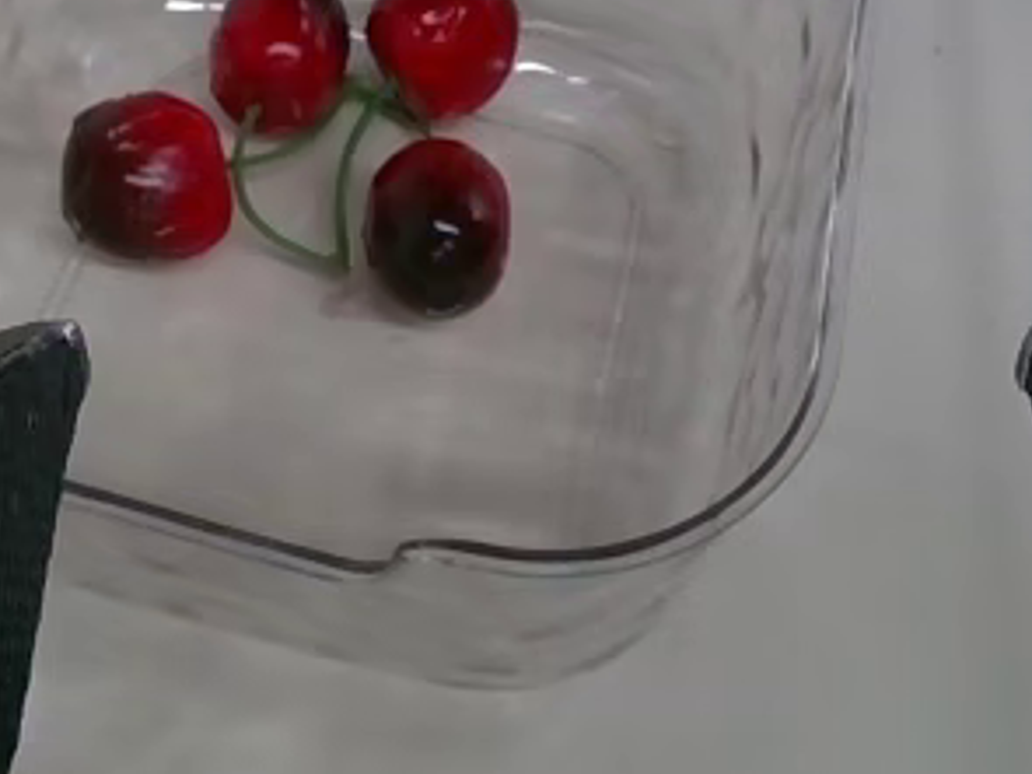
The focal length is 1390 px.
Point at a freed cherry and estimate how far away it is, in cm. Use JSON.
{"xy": [439, 211], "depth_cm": 24.1}
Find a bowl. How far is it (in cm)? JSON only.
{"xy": [477, 495], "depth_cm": 24.3}
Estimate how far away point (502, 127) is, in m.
0.287
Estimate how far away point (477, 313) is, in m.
0.263
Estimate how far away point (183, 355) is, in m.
0.251
